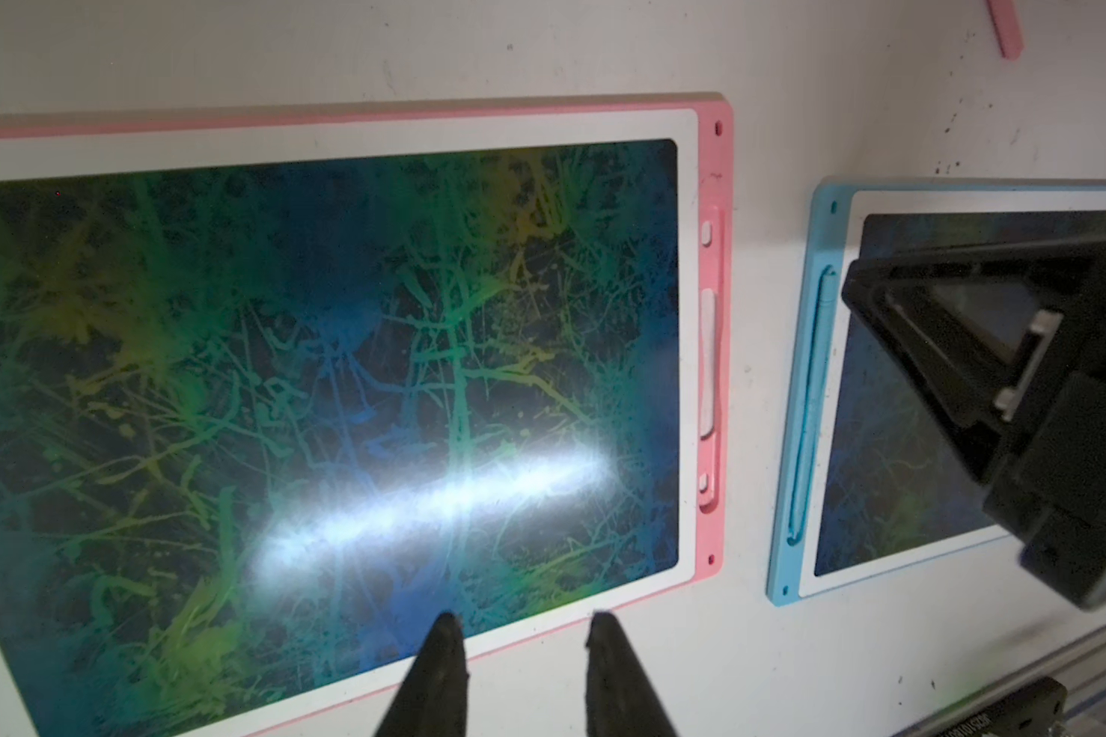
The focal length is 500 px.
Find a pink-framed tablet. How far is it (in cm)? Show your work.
Pixel: (254, 387)
Opposite edges: (265, 112), (284, 722)
Size in the image = √((284 − 265)² + (722 − 112)²) = 610 px
Real size ≈ 19.4 cm
Distance = focal length × real size / size in the image = 500 × 19.4 / 610 = 15.9 cm
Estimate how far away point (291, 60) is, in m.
0.14
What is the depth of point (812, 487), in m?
0.24
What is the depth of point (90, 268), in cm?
13.6
